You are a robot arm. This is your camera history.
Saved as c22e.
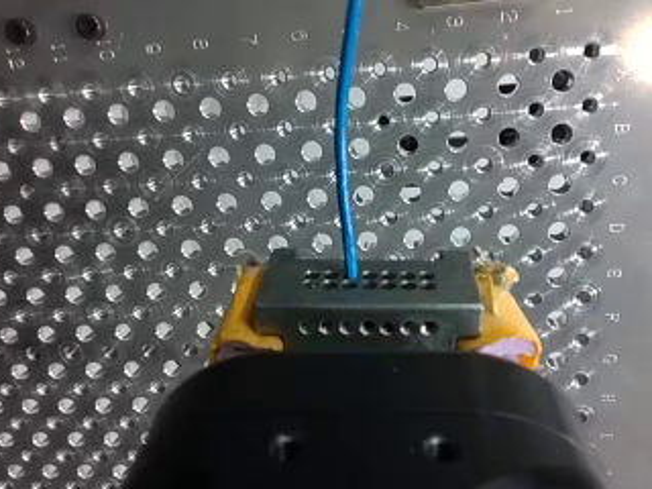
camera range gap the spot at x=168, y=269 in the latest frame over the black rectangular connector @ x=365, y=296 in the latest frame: 171 mm.
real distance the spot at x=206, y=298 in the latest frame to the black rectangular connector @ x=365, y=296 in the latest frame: 184 mm.
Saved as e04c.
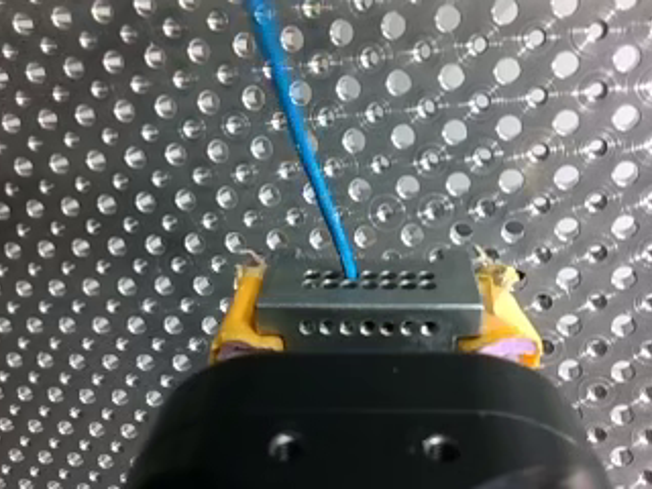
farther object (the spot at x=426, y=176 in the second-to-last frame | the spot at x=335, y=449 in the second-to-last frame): The spot at x=426, y=176 in the second-to-last frame.
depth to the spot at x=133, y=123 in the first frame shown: 266 mm.
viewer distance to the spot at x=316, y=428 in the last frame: 75 mm.
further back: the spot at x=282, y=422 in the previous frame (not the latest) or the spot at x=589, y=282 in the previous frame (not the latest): The spot at x=589, y=282 in the previous frame (not the latest).
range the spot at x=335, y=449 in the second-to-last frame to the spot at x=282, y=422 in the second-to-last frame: 8 mm.
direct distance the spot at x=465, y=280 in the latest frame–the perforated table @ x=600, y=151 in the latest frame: 130 mm.
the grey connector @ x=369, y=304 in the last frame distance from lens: 113 mm.
